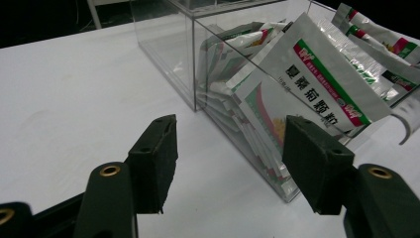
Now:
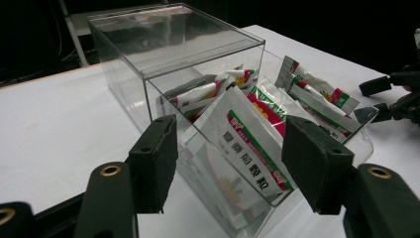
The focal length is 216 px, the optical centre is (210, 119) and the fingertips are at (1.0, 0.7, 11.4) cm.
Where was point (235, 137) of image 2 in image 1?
[302, 71]
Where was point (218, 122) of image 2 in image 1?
[280, 57]
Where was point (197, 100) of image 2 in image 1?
[244, 47]
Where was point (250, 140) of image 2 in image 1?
[320, 72]
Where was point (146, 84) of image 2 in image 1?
[194, 24]
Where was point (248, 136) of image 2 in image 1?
[318, 68]
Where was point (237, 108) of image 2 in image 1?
[309, 36]
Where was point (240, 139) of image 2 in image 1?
[307, 72]
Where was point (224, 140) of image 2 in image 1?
[286, 76]
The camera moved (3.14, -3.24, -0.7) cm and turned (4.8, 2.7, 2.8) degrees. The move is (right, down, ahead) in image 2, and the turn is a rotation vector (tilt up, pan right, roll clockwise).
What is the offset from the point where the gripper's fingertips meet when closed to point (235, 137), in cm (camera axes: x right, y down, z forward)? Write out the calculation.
Same point in image 1: (302, 71)
Lens distortion: small
Without the rotation = (302, 71) rotated by (-4.8, -2.7, -2.8) degrees = (287, 86)
Shift in x = 287 − 235 = 52 px
Pixels from centre = 287 − 210 = 77 px
Depth = (focal length × move right − pixels from centre × move ahead) ÷ shift = (216 × 3.14 − 77 × (-0.7)) ÷ 52 = (678.24 − (-53.9)) ÷ 52 = 732.14 ÷ 52 = 14.1 cm
Right of the camera = (x − centre x) × depth ÷ focal length = (235 − 210) × 14.1 ÷ 216 = 1.6 cm
Down from the camera = (y − centre y) × depth ÷ focal length = (137 − 119) × 14.1 ÷ 216 = 1.2 cm
From the fingertips = (right, down, depth) − fingertips = (1.6, 1.2, 14.1) − (1.0, 0.7, 11.4) = (0.6, 0.5, 2.7) cm
If I closed now, would that point be between the fingertips? no
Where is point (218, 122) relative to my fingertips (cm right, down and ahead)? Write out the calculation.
Same point in image 1: (280, 57)
Lens distortion: small
Without the rotation = (280, 57) rotated by (-4.8, -2.7, -2.8) degrees = (265, 74)
Shift in y = 74 − 122 = -48 px
Pixels from centre = 74 − 119 = -45 px
Depth = (focal length × move down − pixels from centre × move ahead) ÷ shift = (216 × (-3.24) − (-45) × (-0.7)) ÷ (-48) = (-699.84 − 31.5) ÷ (-48) = -731.34 ÷ (-48) = 15.2 cm
Right of the camera = (x − centre x) × depth ÷ focal length = (218 − 210) × 15.2 ÷ 216 = 0.6 cm
Down from the camera = (y − centre y) × depth ÷ focal length = (122 − 119) × 15.2 ÷ 216 = 0.2 cm
From the fingertips = (right, down, depth) − fingertips = (0.6, 0.2, 15.2) − (1.0, 0.7, 11.4) = (-0.4, -0.5, 3.8) cm
If I closed now, would that point be between the fingertips? no
